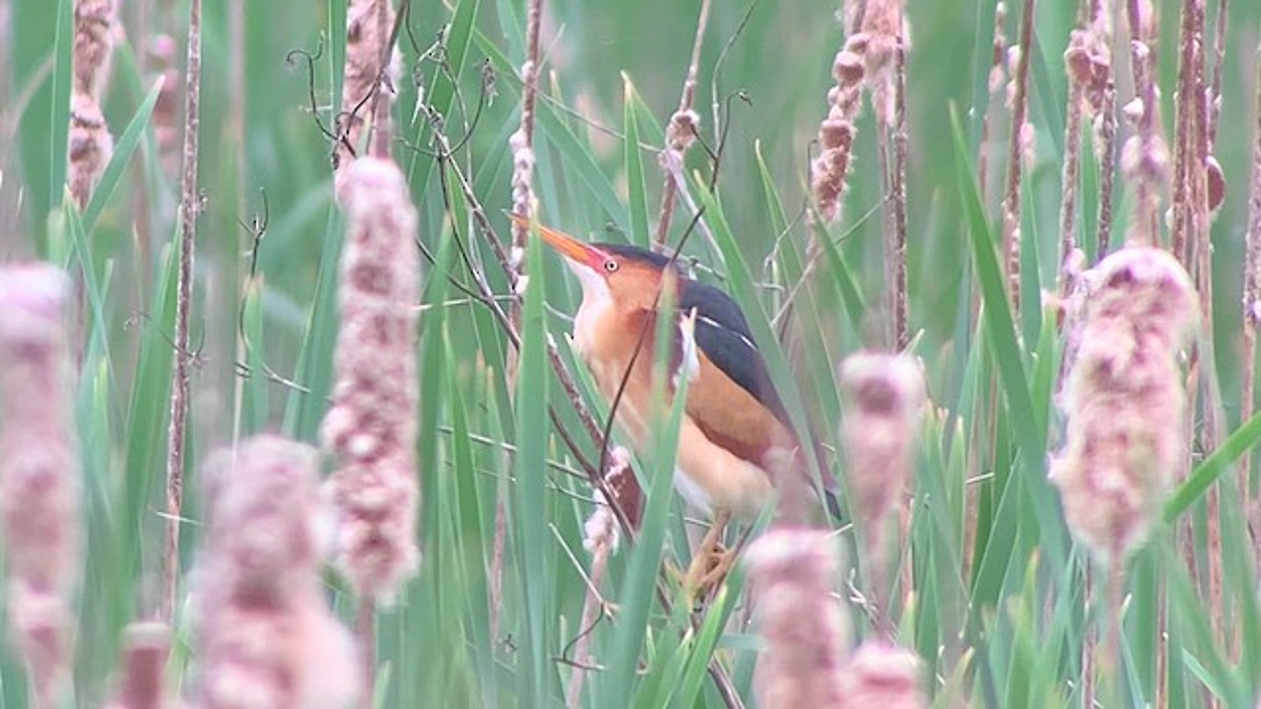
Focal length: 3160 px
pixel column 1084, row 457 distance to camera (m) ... 0.93
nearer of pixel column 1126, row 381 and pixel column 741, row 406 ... pixel column 1126, row 381
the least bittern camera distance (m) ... 1.65
